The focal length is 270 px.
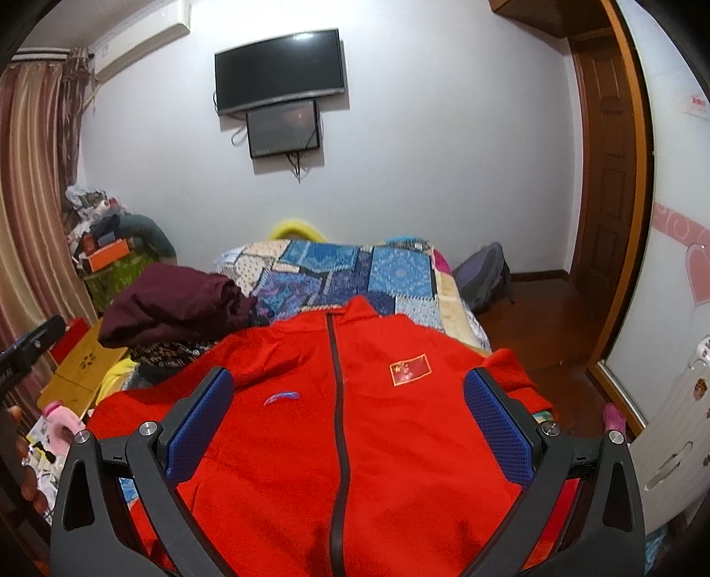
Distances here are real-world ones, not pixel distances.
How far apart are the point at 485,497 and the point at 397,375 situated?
22.2cm

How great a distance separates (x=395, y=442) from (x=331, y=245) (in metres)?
0.750

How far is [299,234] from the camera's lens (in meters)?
1.565

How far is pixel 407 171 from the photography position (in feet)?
4.686

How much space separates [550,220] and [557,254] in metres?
0.318

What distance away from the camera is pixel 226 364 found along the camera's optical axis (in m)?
0.422

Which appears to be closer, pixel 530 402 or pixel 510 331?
pixel 530 402

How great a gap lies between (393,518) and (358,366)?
0.267 meters

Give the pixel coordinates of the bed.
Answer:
(337, 271)

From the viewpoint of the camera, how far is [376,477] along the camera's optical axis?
21.2 cm

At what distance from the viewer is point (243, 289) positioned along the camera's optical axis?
2.422 ft

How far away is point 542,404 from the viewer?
31.1 cm

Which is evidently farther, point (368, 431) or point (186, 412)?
point (368, 431)

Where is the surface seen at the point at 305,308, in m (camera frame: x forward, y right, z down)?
(0.595, -0.089, 0.031)

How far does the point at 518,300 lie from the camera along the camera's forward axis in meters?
1.549

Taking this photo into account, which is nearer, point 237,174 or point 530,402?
point 530,402

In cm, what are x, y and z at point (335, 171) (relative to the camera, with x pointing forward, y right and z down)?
(141.9, -6.1, -69.3)

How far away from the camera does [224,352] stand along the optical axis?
42.3 cm
